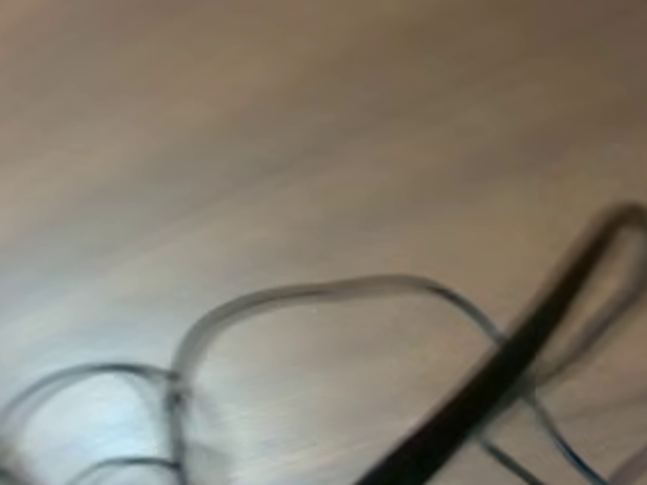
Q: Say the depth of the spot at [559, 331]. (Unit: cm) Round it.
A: 34 cm
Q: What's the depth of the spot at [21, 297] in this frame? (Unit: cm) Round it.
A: 46 cm
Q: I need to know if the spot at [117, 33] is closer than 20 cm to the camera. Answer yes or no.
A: no
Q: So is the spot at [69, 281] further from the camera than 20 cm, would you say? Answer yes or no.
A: yes
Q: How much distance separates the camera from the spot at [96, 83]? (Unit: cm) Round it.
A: 46 cm
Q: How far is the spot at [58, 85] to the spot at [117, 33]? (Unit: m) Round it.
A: 0.05 m
